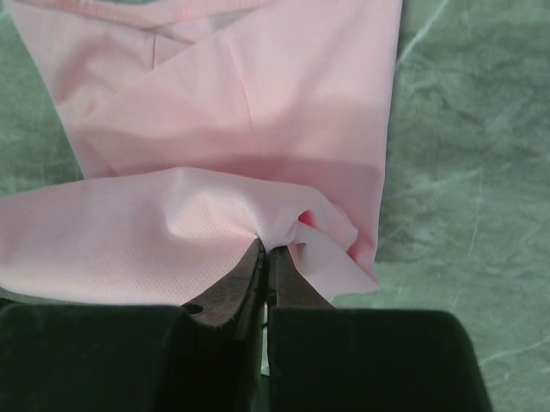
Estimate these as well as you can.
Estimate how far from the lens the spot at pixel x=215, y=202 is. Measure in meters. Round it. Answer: Approx. 0.15 m
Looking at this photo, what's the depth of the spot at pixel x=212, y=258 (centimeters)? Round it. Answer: Approx. 15 cm
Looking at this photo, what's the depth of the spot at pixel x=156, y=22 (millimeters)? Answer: Approx. 204 mm
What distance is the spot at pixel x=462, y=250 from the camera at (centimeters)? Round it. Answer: Approx. 24 cm
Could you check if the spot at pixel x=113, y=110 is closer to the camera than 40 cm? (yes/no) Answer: Yes
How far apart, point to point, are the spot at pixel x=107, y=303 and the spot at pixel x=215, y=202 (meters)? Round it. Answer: Approx. 0.07 m
